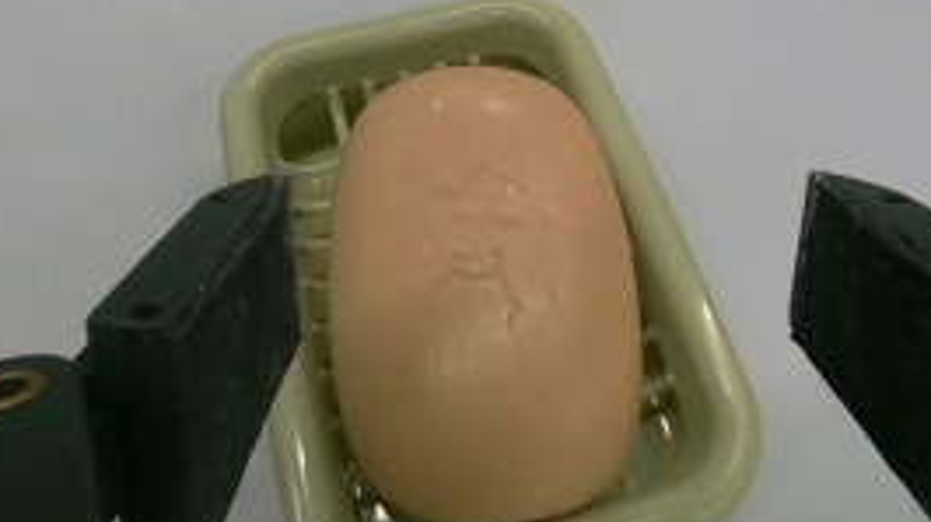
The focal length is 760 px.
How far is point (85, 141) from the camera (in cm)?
19.8
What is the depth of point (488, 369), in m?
0.126
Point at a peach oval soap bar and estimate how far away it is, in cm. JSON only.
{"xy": [484, 275], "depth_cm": 13.3}
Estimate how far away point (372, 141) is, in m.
0.151
